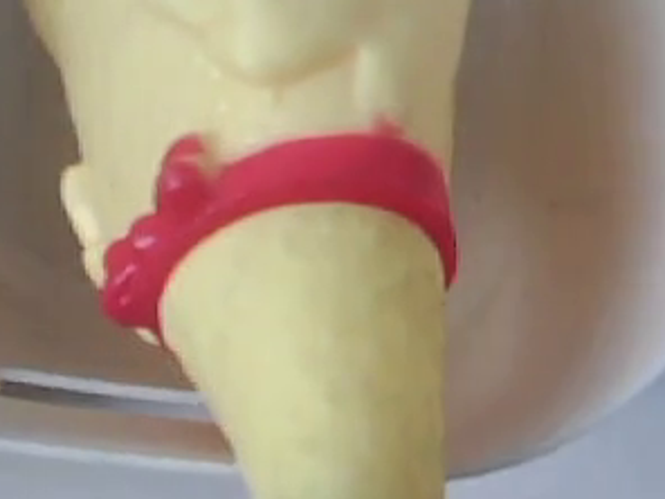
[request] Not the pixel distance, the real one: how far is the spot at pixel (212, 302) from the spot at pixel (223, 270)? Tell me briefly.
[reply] ~4 mm
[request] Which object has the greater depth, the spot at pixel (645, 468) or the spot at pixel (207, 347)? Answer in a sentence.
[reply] The spot at pixel (645, 468) is further away.
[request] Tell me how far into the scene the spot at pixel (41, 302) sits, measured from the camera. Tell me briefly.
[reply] 294 mm.
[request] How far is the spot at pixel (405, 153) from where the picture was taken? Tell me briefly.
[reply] Looks like 129 mm.
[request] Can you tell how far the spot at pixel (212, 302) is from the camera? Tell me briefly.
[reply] 125 mm or so.
